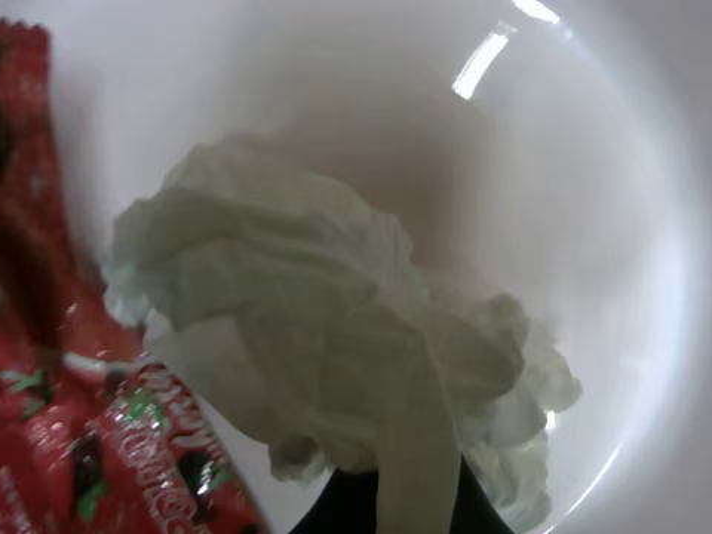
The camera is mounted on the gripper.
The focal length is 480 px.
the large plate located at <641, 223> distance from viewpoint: 9 centimeters
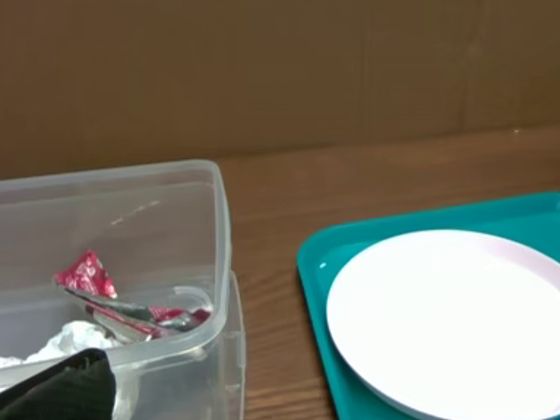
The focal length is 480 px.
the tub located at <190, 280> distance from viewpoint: 39 centimeters
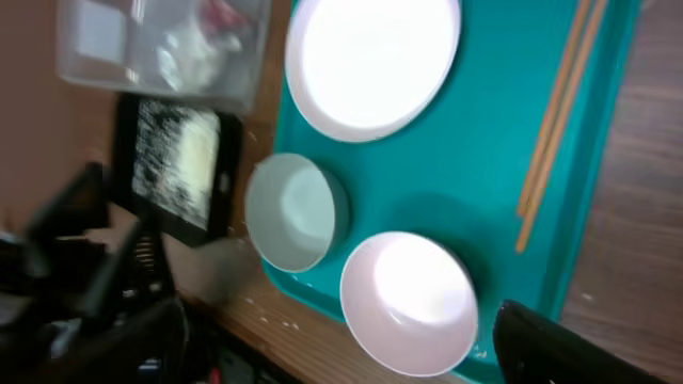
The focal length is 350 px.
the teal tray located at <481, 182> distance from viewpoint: 29 centimeters
